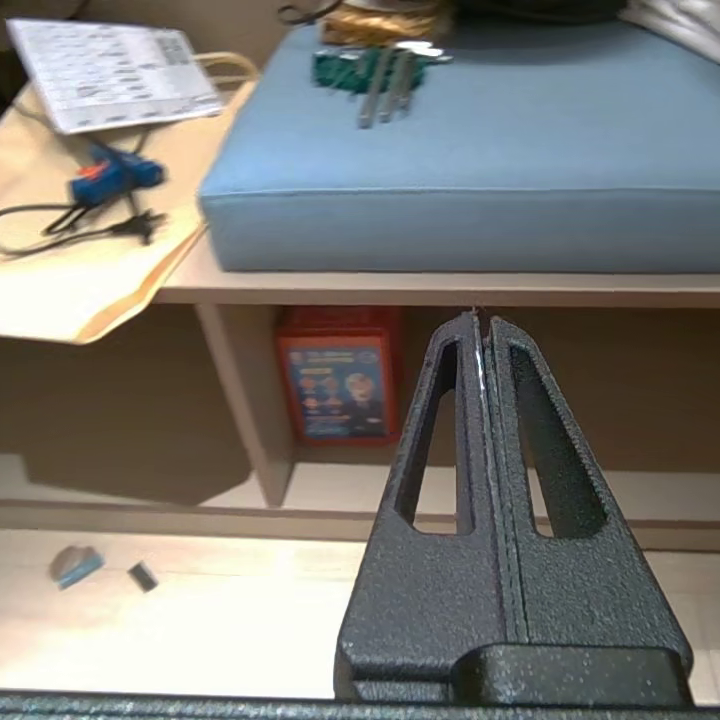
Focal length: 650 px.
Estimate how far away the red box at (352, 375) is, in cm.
79.8
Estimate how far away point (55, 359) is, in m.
1.015
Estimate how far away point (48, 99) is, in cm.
72.0
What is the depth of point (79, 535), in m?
0.877
